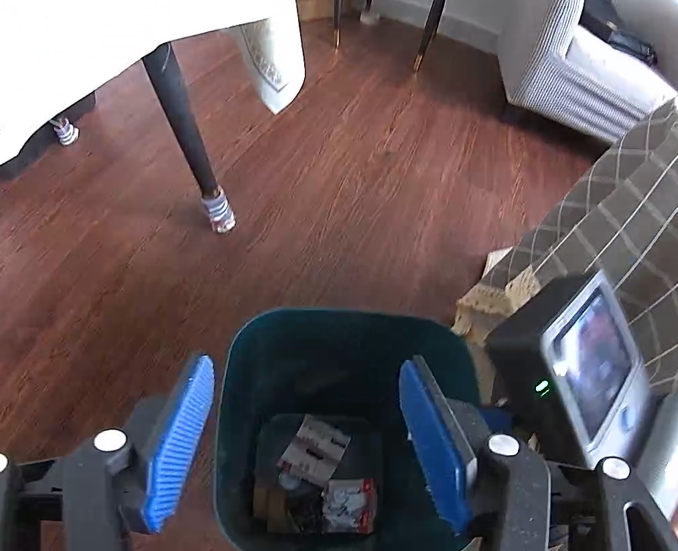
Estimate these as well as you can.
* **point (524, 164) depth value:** 103.8 cm
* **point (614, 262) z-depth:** 27.2 cm
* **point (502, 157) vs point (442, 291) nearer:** point (442, 291)
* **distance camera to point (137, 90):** 101.0 cm
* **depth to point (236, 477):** 37.7 cm
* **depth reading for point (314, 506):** 49.3 cm
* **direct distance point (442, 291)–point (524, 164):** 54.4 cm
